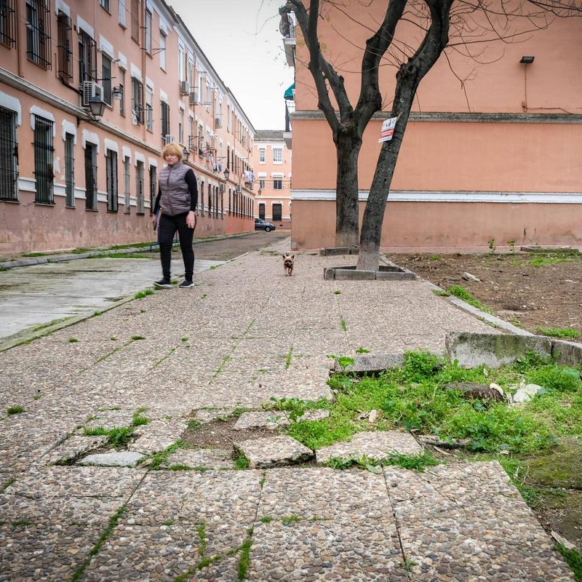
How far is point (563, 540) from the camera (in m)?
2.07
